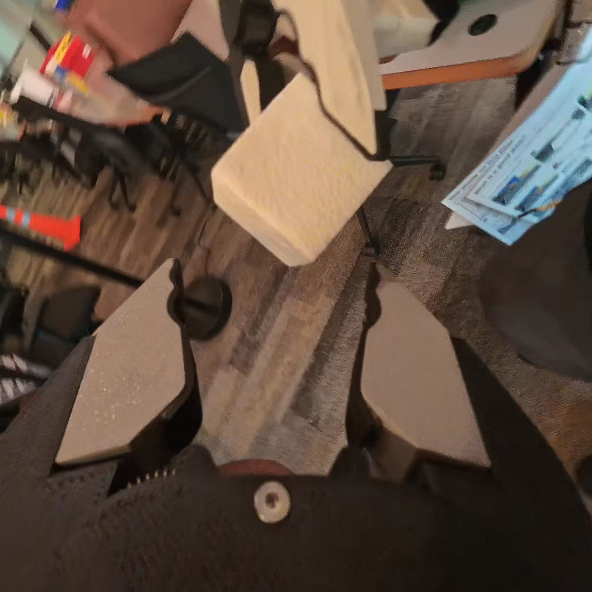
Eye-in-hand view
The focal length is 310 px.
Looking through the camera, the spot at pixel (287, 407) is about 1317mm away.
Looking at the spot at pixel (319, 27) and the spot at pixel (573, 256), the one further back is the spot at pixel (573, 256).
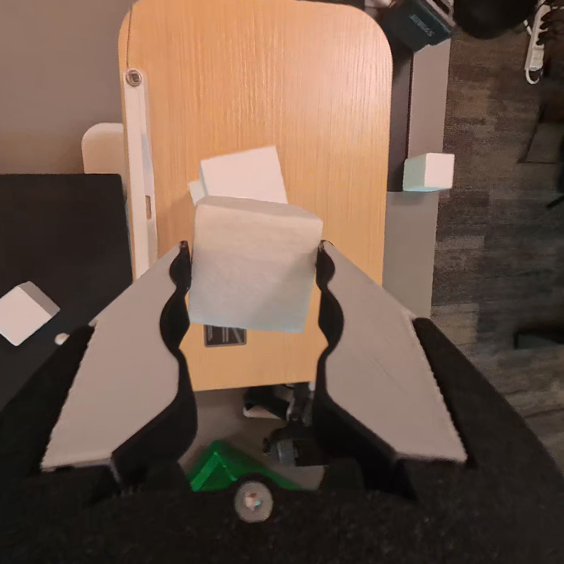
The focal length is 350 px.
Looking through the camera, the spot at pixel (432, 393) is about 76mm away.
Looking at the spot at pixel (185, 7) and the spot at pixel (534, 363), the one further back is the spot at pixel (534, 363).
